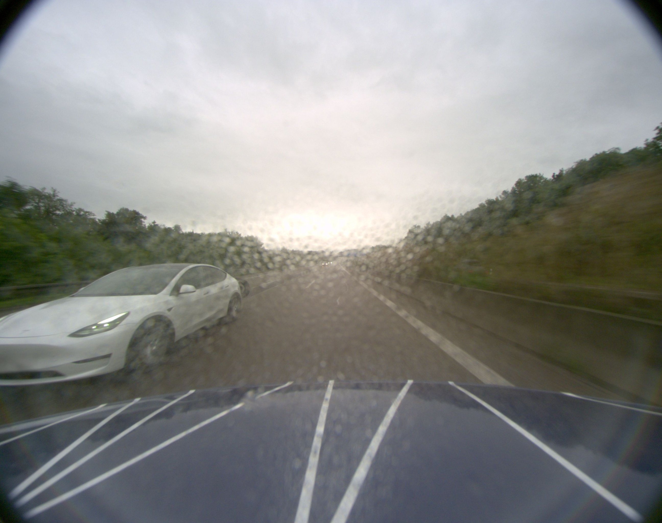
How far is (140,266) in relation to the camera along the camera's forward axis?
19.2 metres

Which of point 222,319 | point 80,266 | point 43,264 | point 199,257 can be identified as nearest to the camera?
point 222,319

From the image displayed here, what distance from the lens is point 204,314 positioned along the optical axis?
16.0 ft

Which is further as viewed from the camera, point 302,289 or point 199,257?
point 199,257

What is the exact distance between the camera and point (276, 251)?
78240 millimetres

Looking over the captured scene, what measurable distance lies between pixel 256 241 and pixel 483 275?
47742 mm

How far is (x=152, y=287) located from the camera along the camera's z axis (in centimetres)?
516

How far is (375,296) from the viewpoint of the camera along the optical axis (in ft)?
35.0

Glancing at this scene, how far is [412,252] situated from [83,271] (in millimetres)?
20838

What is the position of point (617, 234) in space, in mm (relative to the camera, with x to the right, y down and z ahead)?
(4263, -449, 3473)

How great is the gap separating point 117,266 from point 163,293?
58.7 feet

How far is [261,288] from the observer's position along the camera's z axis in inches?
591

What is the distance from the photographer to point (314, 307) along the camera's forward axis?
8.57m

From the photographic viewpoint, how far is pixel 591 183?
38.9 m

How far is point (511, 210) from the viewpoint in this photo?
59.5 metres

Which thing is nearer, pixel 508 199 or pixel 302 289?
pixel 302 289

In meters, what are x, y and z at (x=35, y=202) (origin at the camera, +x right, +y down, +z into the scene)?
(-20.10, -4.16, 15.75)

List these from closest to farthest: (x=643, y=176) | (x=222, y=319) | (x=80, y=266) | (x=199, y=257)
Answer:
(x=222, y=319), (x=80, y=266), (x=199, y=257), (x=643, y=176)

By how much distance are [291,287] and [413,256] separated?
26.0 ft

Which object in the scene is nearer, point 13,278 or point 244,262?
point 13,278

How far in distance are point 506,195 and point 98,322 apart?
89.8 metres

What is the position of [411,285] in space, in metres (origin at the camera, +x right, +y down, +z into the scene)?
(3.28, 0.89, 9.63)

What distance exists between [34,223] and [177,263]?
1108 centimetres
